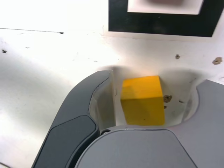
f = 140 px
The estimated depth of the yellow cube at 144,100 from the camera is 0.126 m.
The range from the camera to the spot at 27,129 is 0.272 m.
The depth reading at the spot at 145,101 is 0.126 m.
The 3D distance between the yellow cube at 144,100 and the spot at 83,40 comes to 0.091 m.
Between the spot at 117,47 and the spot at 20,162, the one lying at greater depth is the spot at 20,162.
